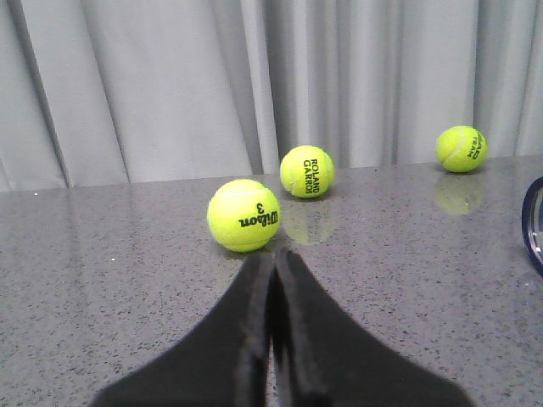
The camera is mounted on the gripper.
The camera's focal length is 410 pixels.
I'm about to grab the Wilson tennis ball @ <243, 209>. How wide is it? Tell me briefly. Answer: Best guess: 6.6cm.
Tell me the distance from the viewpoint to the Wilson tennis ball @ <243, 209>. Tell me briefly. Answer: Looks like 36.1cm.
